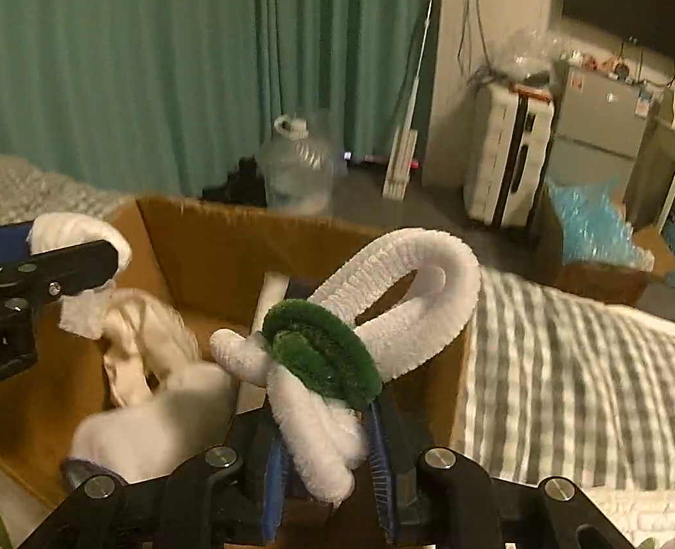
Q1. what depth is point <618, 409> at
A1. That's 0.25 metres.

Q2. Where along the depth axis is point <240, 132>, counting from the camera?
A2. Looks like 1.92 metres.

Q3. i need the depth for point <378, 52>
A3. It's roughly 1.78 metres from the lens.

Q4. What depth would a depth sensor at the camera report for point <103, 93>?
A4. Looks like 1.03 metres.

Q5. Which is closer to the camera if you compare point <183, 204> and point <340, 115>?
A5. Point <183, 204> is nearer.

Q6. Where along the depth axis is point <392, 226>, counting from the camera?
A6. Roughly 1.72 metres from the viewpoint.

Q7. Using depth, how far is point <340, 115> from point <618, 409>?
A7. Close to 2.02 metres.

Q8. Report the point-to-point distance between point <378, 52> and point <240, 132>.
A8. 0.81 metres or so.

